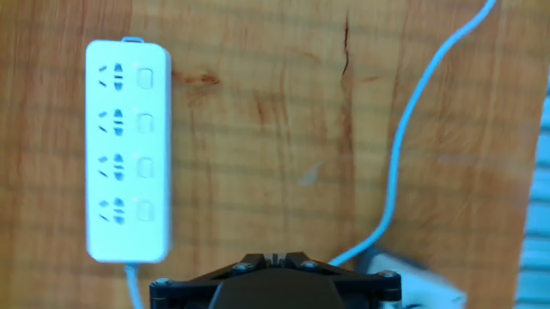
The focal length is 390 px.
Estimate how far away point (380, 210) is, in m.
0.419
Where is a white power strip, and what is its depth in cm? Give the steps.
Position in the image: (129, 63)
Opposite edges: (86, 150), (170, 150)
Size in the image = 170 - 86 = 84 px
Real size ~ 7.7 cm
Distance from the camera = focal length * real size / size in the image = 390 * 7.7 / 84 = 35.8 cm
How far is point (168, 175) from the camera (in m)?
0.384
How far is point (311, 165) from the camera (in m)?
0.411
